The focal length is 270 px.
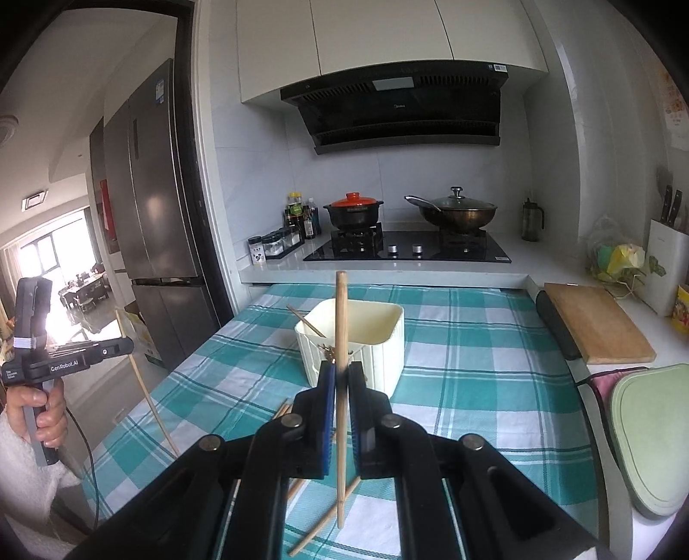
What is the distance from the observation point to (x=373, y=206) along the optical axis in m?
1.01

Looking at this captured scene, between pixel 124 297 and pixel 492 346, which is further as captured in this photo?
pixel 124 297

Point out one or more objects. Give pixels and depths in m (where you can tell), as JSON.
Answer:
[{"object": "cream box", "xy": [379, 345]}, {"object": "wooden cutting board", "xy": [599, 323]}, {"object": "cloth", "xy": [474, 388], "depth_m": 0.403}, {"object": "pale green board", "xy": [650, 440]}]

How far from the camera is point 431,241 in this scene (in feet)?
3.35

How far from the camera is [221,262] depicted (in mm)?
927

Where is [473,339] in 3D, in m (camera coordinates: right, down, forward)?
(0.295, 0.091, 0.526)

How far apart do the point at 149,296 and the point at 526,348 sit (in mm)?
1733

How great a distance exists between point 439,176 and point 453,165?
9.2cm

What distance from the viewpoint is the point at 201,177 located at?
0.79m

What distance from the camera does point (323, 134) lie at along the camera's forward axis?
107.4 cm

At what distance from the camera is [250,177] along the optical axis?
1012 mm

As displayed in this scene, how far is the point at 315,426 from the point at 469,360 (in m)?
0.48

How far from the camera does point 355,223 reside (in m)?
1.03

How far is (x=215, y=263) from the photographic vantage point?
0.94m

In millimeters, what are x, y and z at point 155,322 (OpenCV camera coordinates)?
(-1156, 157, 1371)

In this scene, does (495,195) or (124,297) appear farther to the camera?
(124,297)

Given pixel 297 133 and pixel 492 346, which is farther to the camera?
pixel 297 133

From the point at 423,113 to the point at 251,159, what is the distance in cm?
77.0
